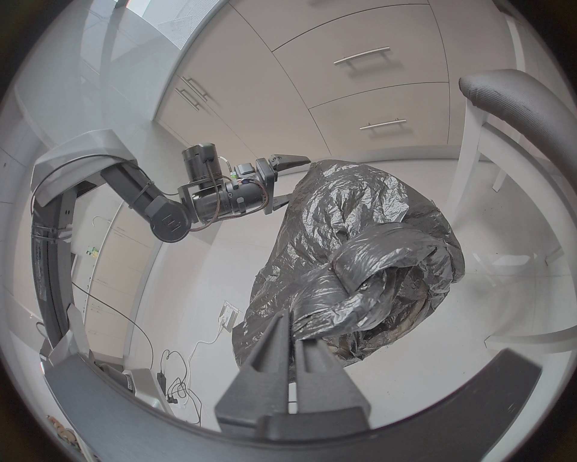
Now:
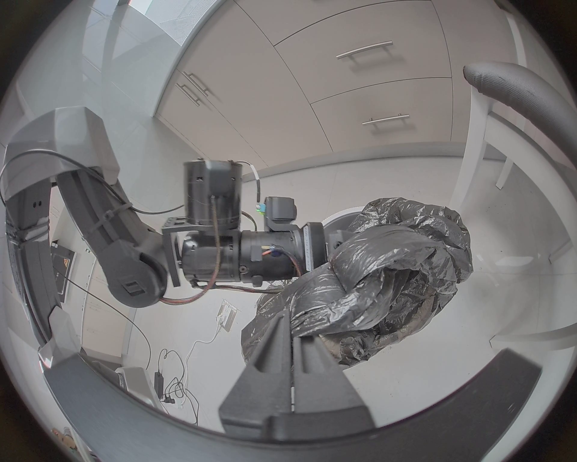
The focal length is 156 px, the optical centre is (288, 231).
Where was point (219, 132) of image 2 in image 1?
[219, 136]
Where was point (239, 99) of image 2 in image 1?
[239, 103]
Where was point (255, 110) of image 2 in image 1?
[254, 114]
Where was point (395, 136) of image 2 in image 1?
[392, 140]
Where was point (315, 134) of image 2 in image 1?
[314, 138]
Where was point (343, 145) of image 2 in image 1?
[342, 148]
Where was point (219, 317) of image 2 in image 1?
[221, 318]
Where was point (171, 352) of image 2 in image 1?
[173, 352]
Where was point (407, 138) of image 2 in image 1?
[404, 142]
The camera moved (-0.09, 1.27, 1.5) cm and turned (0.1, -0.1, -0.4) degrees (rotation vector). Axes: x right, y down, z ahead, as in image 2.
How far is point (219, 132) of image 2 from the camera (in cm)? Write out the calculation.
Match in image 1: (219, 136)
Lens distortion: too large to triangulate
Depth ≈ 66.7 cm
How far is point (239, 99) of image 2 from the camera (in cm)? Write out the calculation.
Match in image 1: (239, 103)
Lens distortion: too large to triangulate
Depth ≈ 47.3 cm
